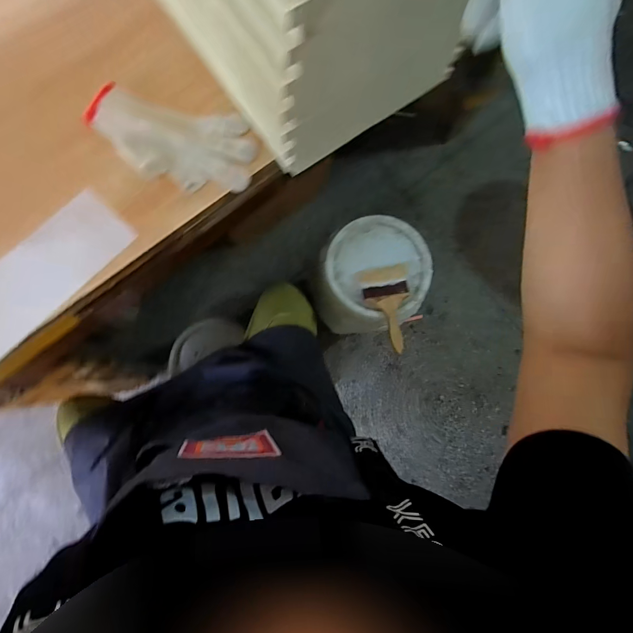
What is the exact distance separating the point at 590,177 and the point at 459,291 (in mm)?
1080

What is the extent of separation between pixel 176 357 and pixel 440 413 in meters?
0.90

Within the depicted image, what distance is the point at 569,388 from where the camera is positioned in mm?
280

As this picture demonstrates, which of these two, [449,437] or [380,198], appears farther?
[380,198]

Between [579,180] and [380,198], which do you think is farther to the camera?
[380,198]

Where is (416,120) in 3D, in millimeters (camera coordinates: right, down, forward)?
(369, -726, 1291)

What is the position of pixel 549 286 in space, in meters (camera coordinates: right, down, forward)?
(0.199, -0.025, 0.297)

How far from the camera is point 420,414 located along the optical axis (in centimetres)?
122.2

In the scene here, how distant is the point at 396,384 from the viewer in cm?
124.7

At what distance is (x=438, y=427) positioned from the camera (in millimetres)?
1205

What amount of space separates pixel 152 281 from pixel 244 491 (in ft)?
3.32

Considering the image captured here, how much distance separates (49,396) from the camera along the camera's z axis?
76.3cm

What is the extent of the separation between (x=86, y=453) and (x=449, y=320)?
1.11 meters

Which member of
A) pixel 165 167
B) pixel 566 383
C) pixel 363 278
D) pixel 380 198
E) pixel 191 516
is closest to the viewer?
pixel 191 516

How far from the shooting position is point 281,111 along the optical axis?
334 millimetres

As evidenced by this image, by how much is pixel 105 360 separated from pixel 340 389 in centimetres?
72.3

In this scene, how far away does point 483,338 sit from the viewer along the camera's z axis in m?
1.26

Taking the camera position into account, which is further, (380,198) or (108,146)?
(380,198)

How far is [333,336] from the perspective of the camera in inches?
48.41

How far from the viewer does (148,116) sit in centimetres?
43.8

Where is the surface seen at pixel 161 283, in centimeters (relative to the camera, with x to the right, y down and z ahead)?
(-50.6, -10.8, 114.1)

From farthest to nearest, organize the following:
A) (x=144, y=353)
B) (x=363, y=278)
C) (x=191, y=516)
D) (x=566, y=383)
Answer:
(x=144, y=353)
(x=363, y=278)
(x=566, y=383)
(x=191, y=516)

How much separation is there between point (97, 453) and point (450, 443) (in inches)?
41.25
